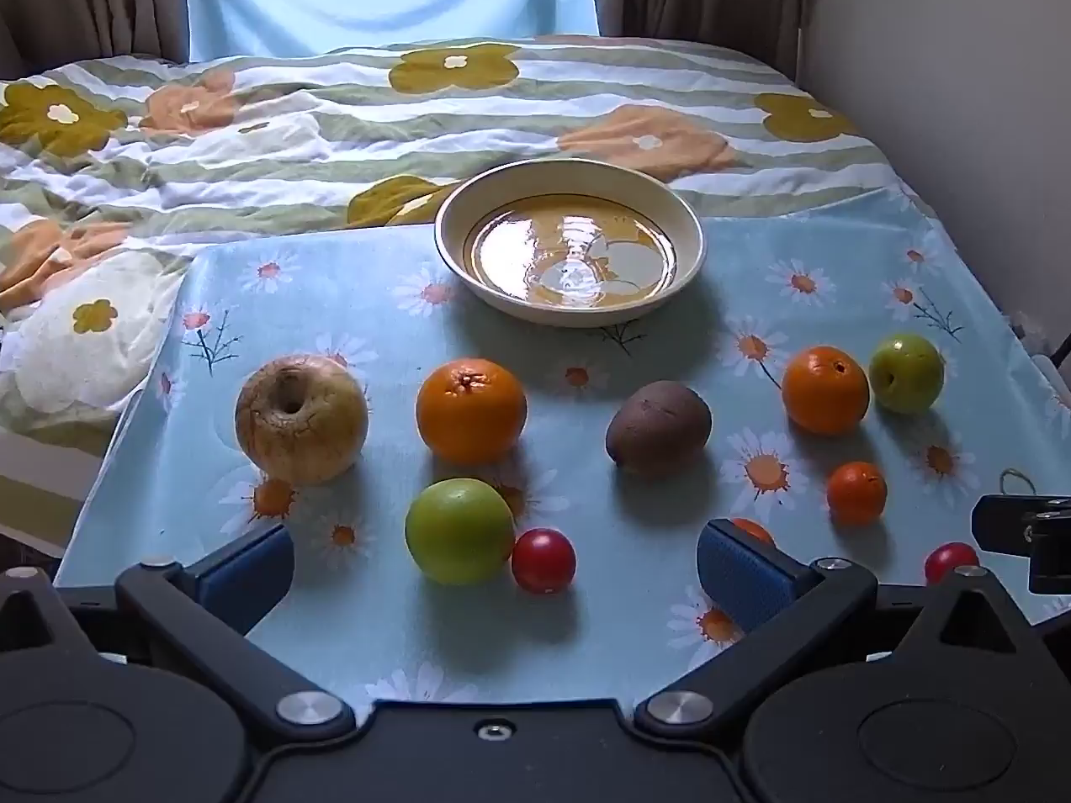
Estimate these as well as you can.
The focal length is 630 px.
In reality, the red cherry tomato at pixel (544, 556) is 3.1 cm wide.
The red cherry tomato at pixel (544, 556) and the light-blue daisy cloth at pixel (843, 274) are 36.0 cm apart.
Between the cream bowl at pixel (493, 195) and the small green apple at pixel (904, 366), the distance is 34.1 cm.
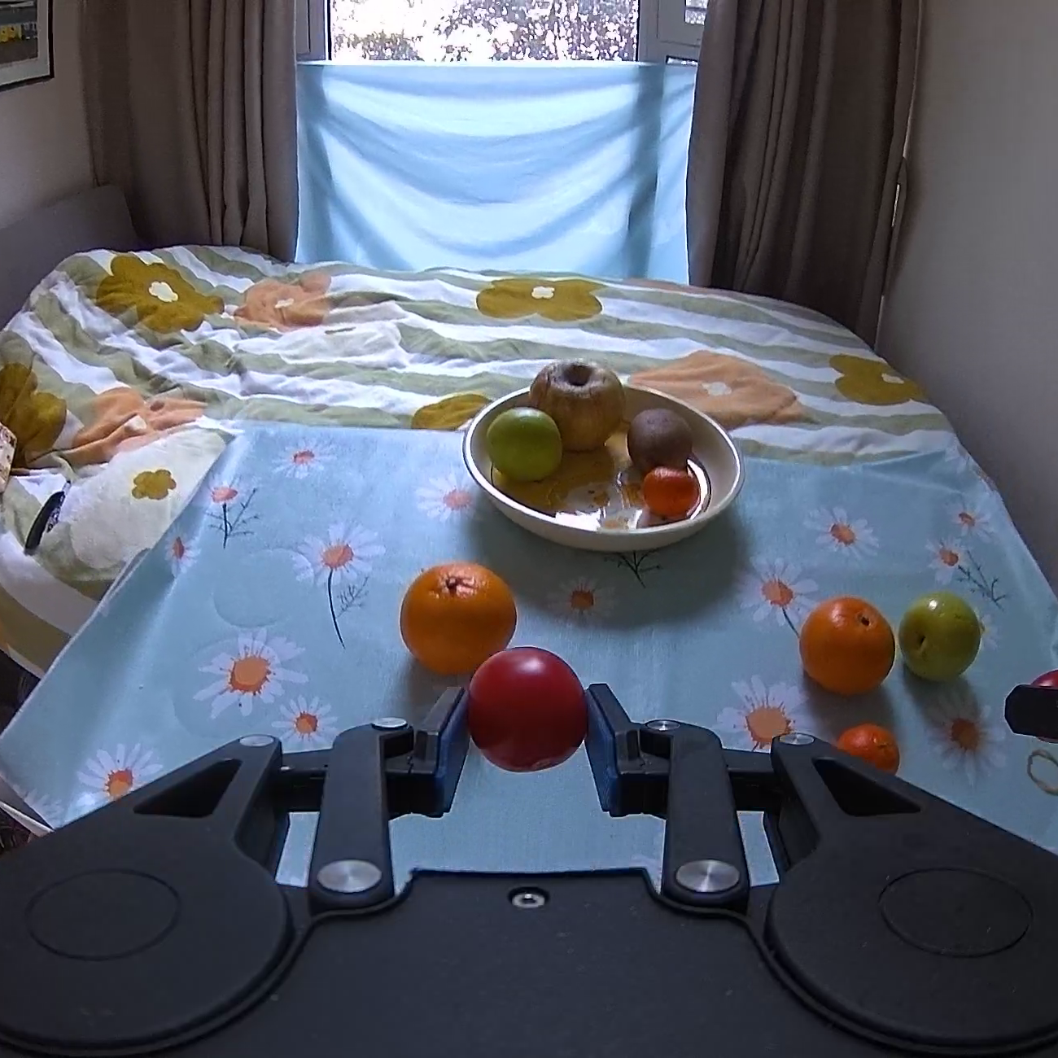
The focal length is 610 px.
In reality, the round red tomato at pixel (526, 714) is 2.8 cm wide.
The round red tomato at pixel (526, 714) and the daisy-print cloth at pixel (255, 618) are 26.7 cm apart.
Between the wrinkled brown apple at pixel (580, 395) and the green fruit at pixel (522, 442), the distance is 5.9 cm.
